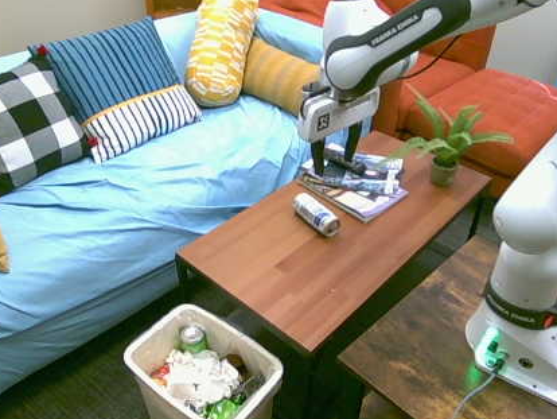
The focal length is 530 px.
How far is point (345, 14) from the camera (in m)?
0.902
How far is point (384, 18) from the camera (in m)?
0.897
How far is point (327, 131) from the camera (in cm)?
102.2
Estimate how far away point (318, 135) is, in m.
1.008
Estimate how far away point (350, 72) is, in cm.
82.8
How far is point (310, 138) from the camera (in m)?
0.996
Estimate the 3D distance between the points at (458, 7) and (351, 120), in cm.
37.7
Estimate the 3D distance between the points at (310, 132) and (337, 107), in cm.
7.5
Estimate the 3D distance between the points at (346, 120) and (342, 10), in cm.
22.3
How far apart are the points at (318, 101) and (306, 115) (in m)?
0.034
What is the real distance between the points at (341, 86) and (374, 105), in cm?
25.5
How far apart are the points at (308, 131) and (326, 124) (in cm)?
4.4
